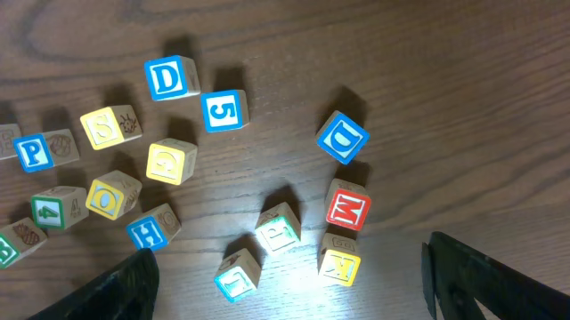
the block at (343, 137) lateral side vs the fingertips ... Right
distance from fingertips to the small pale wooden cube at (278, 227) ... 5.9 in
remaining TCP advance to the block at (343, 137) ... 5.4 in
